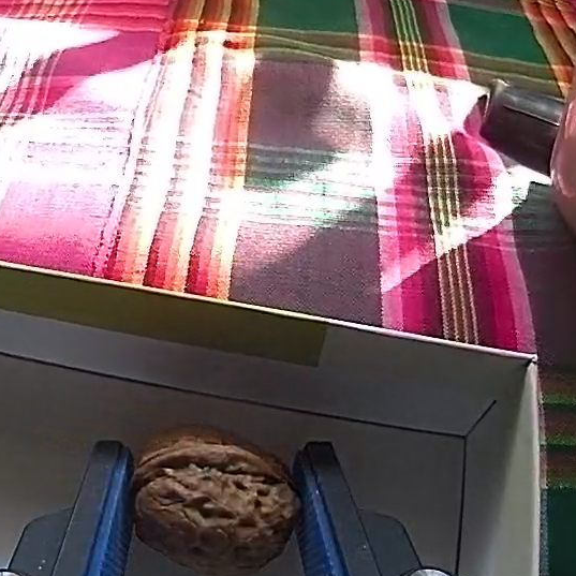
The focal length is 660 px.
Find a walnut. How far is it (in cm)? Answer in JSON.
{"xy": [215, 502], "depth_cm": 10.3}
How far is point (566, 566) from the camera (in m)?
0.116
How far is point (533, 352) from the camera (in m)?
0.145
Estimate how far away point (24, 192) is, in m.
0.175
